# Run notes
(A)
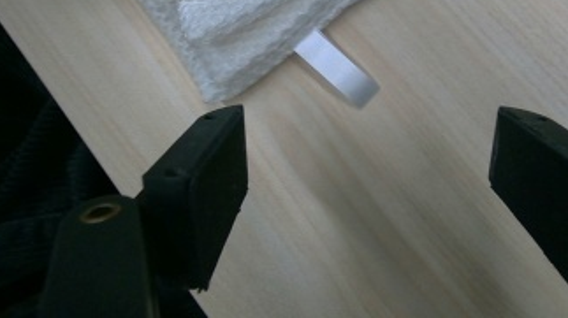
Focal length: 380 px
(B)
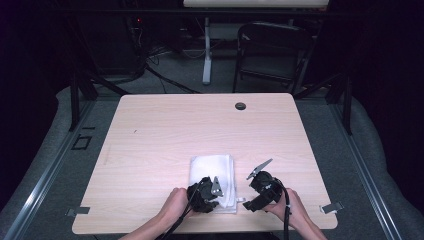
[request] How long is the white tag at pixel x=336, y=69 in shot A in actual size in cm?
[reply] 3.0 centimeters
